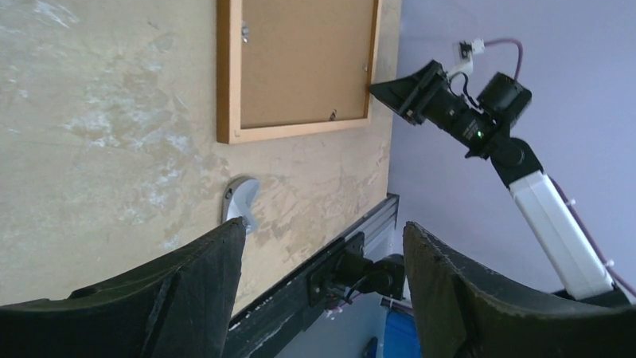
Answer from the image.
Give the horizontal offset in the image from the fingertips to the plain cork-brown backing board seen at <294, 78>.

left: 5.5 centimeters

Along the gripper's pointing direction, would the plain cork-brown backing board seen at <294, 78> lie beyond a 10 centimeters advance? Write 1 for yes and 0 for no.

1

